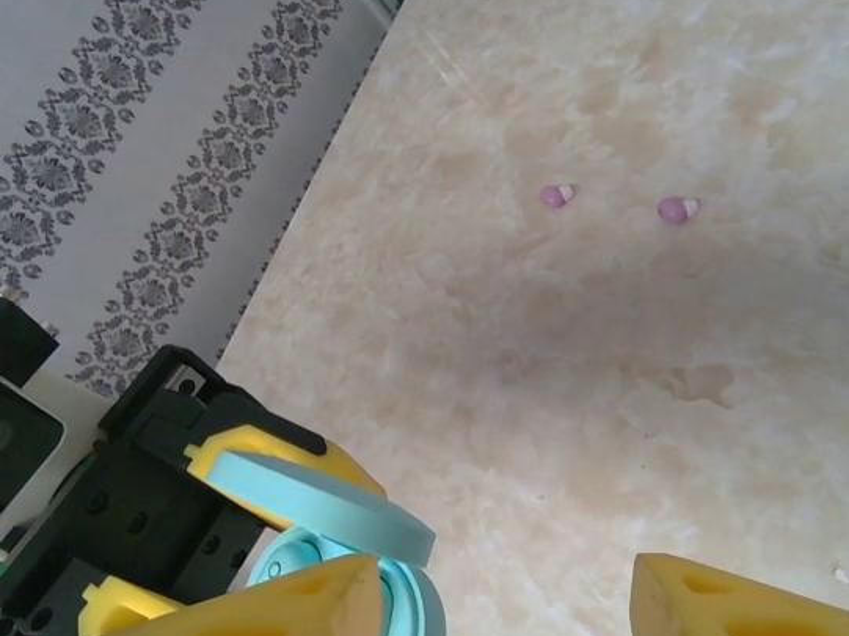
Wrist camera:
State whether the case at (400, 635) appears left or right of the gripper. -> left
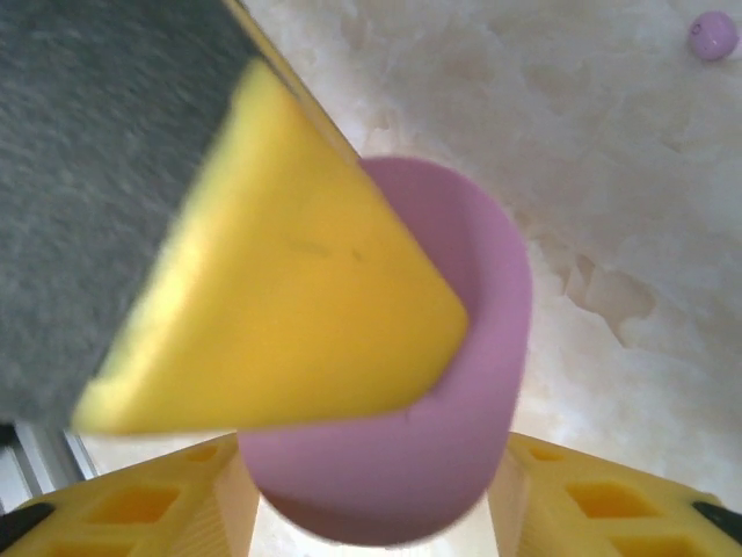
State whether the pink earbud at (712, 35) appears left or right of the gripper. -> right
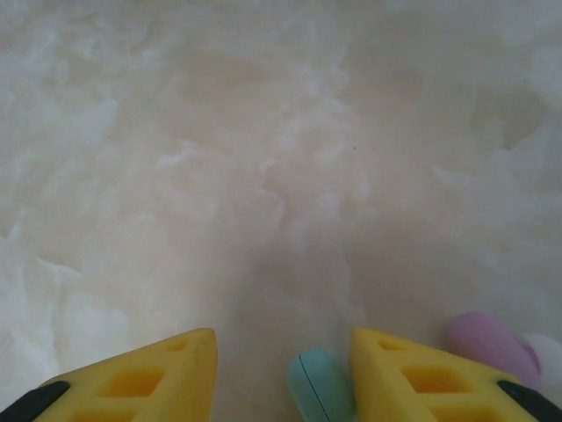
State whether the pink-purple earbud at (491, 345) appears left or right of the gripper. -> right
